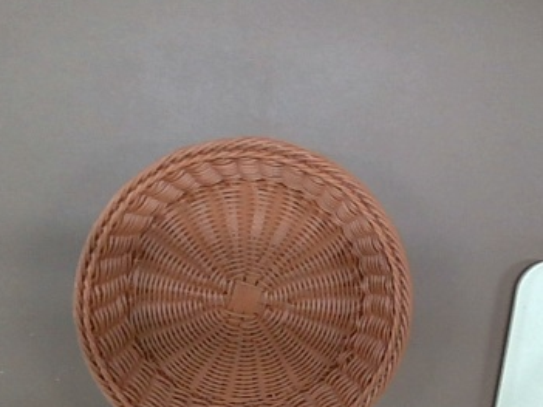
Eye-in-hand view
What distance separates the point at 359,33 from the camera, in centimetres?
~55.7 cm

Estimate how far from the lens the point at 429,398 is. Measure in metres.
~0.589 m

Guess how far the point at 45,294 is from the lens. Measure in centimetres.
~56.5 cm

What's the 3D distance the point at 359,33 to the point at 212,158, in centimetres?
~18.1 cm

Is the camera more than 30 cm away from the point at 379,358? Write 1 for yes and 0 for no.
1

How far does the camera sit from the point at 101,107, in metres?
~0.553 m

